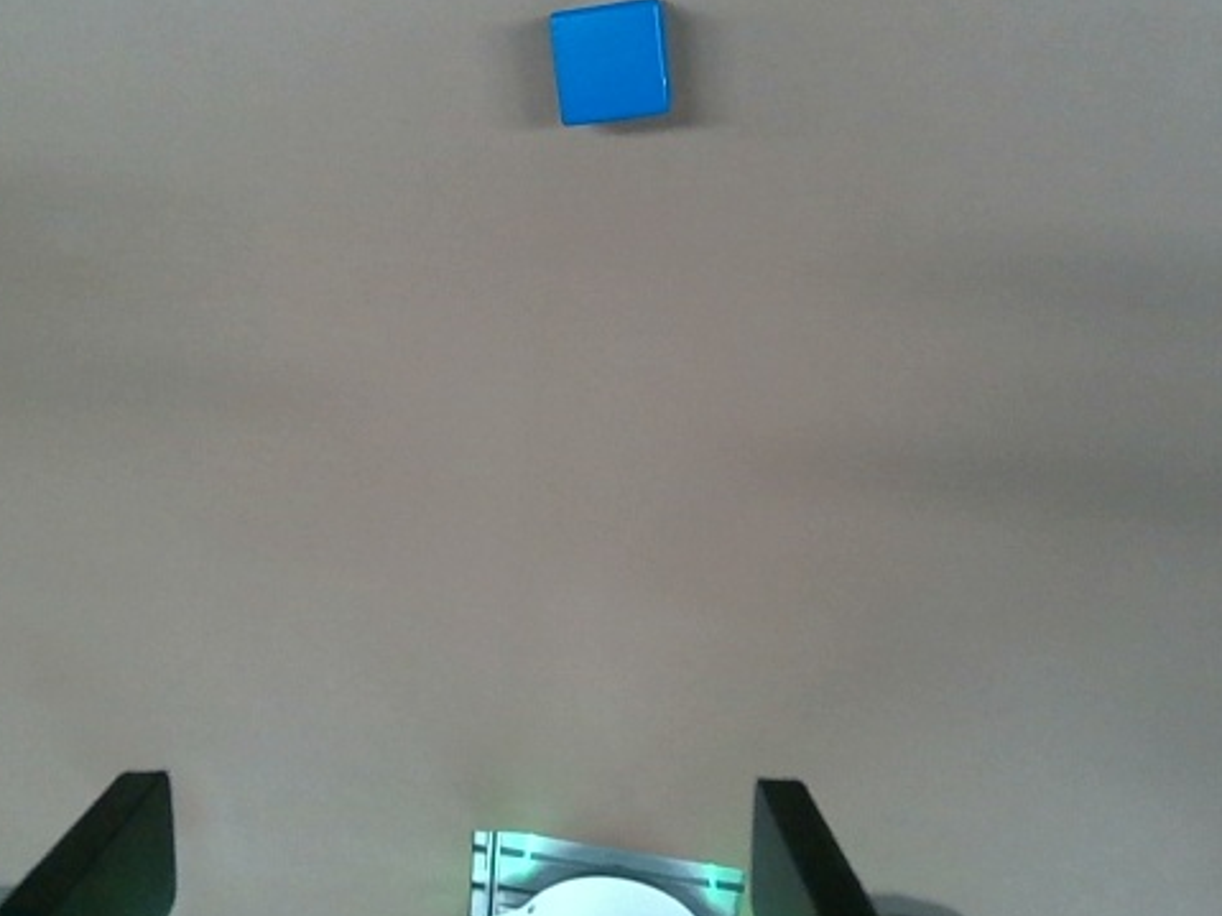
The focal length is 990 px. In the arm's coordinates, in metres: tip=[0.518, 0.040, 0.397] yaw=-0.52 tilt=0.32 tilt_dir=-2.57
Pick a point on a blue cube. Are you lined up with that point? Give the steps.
Blue cube: pixel (611, 62)
Where the gripper would land: (624, 263)
Gap right in the image: about -0.006 m
Gap up in the image: about 0.103 m
Image right, in the arm's axes = (cos(yaw), sin(yaw)) = (cos(-0.52), sin(-0.52)) = (0.868, -0.497)
Image up, in the arm's axes = (-sin(yaw), cos(yaw)) = (0.497, 0.868)
Move = gap right * image right + gap up * image up = -0.006 * (0.868, -0.497) + 0.103 * (0.497, 0.868) = (0.046, 0.092) m
New position = tip + move = (0.518, 0.040) + (0.046, 0.092) = (0.564, 0.132) m
Distance to move = sqrt(0.046^2 + 0.092^2) = 0.103 m
Lined up (within 0.02 m)? 0.103 >= 0.02, so no
